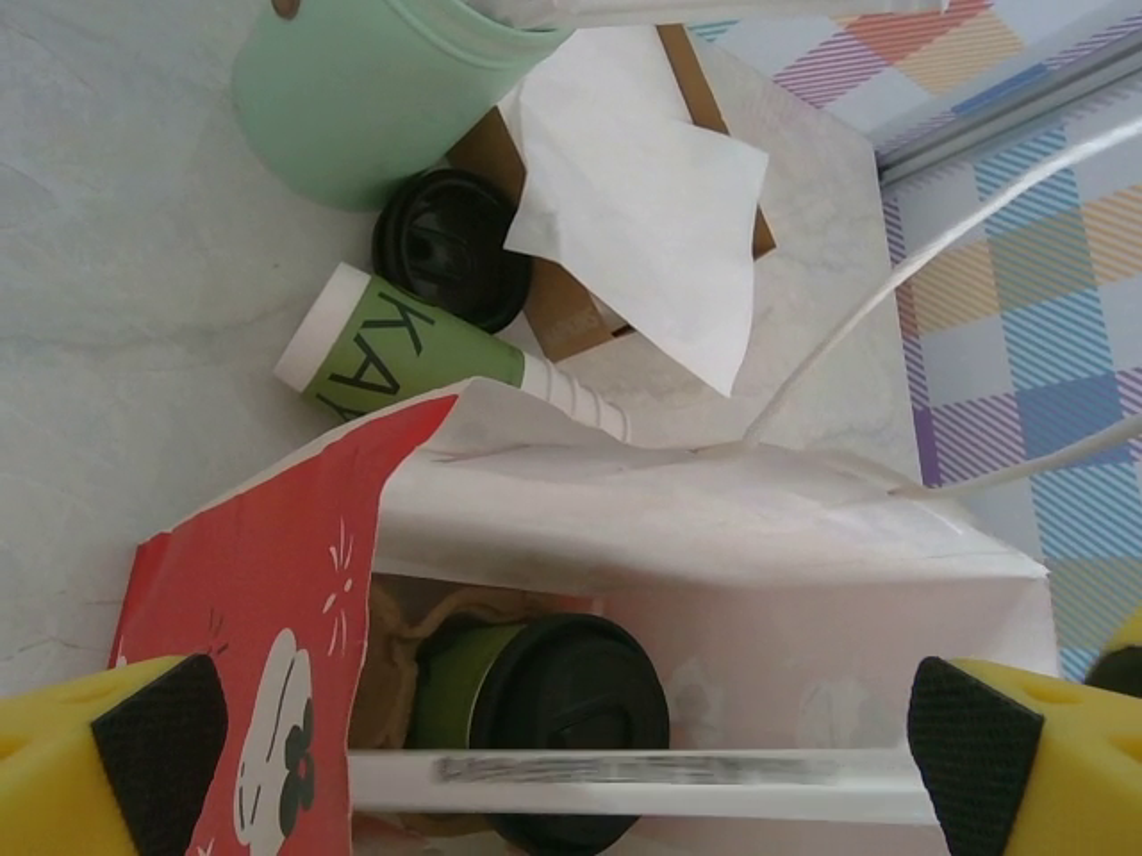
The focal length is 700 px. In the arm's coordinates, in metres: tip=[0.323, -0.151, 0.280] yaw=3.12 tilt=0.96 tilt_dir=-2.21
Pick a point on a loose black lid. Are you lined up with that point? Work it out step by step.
Loose black lid: pixel (450, 250)
Going straight down, the gripper lands at: (164, 651)
Error right in the image ≈ 0.109 m
Error up in the image ≈ 0.209 m
Image right, in the arm's axes = (cos(yaw), sin(yaw)) = (cos(3.12), sin(3.12)) = (-1.000, 0.022)
Image up, in the arm's axes = (-sin(yaw), cos(yaw)) = (-0.022, -1.000)
Move = error right · image right + error up · image up = 0.109 · (-1.000, 0.022) + 0.209 · (-0.022, -1.000) = (-0.114, -0.207) m
Target = tip + move = (0.323, -0.151) + (-0.114, -0.207) = (0.209, -0.358) m
Distance to move = √((-0.114)² + (-0.207)²) = 0.236 m
Lined up (within 0.02 m)? 0.236 ≥ 0.02, so no
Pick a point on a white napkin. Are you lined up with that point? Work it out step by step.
White napkin: pixel (634, 197)
Going straight down, the gripper lands at: (164, 651)
Error right in the image ≈ 0.227 m
Error up in the image ≈ 0.279 m
Image right, in the arm's axes = (cos(yaw), sin(yaw)) = (cos(3.12), sin(3.12)) = (-1.000, 0.022)
Image up, in the arm's axes = (-sin(yaw), cos(yaw)) = (-0.022, -1.000)
Move = error right · image right + error up · image up = 0.227 · (-1.000, 0.022) + 0.279 · (-0.022, -1.000) = (-0.233, -0.274) m
Target = tip + move = (0.323, -0.151) + (-0.233, -0.274) = (0.090, -0.425) m
Distance to move = √((-0.233)² + (-0.274)²) = 0.360 m
Lined up (within 0.02 m)? 0.360 ≥ 0.02, so no
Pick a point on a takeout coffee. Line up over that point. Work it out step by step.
Takeout coffee: pixel (561, 712)
Going straight down, the gripper lands at: (164, 651)
Error right in the image ≈ 0.108 m
Error up in the image ≈ -0.021 m
Image right, in the arm's axes = (cos(yaw), sin(yaw)) = (cos(3.12), sin(3.12)) = (-1.000, 0.022)
Image up, in the arm's axes = (-sin(yaw), cos(yaw)) = (-0.022, -1.000)
Move = error right · image right + error up · image up = 0.108 · (-1.000, 0.022) + (-0.021) · (-0.022, -1.000) = (-0.108, 0.023) m
Target = tip + move = (0.323, -0.151) + (-0.108, 0.023) = (0.215, -0.128) m
Distance to move = √((-0.108)² + 0.023²) = 0.110 m
Already lined up (within 0.02 m)? 0.110 ≥ 0.02, so no
